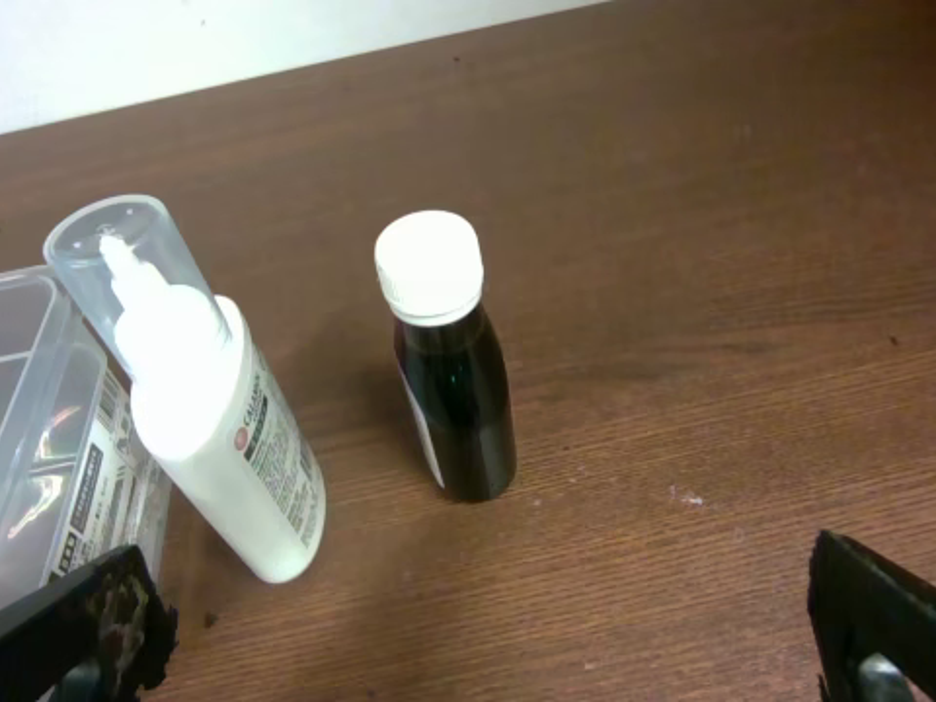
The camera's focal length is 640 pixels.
Shift needed to aim at the white cap located at (428, 254), excluding any forward motion?
Options: 0.8 cm left, 2.1 cm up | 0.8 cm left, 2.1 cm down
Answer: 0.8 cm left, 2.1 cm up
Where's the white bottle located at (215, 422) relative to the claw, left or right?
Options: right | left
Answer: left
Robot, how far forward along the gripper's pointing direction is the glossy dark bottle located at (449, 353) from your fingertips?
Options: 10.1 cm | 14.3 cm
Answer: 10.1 cm
Tell me the sideways distance I'd have to cover to line up with the glossy dark bottle located at (449, 353). I need it in cm.
Answer: 0.2 cm left
Would the white cap located at (428, 254) remain out ahead of the end effector after it moves 23 cm forward?
Options: No | Yes
Answer: No
